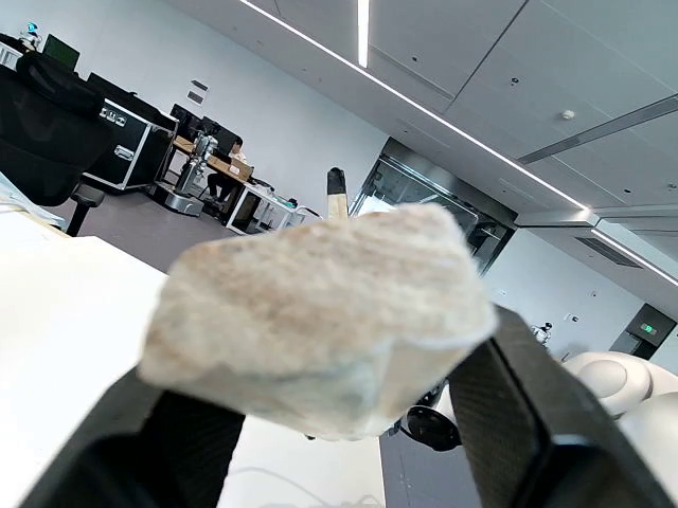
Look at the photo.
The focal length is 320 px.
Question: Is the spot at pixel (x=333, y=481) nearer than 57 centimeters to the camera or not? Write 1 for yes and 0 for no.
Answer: 1

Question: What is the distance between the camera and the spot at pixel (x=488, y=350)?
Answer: 6.2 centimeters

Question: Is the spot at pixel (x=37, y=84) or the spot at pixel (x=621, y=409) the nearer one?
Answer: the spot at pixel (x=621, y=409)

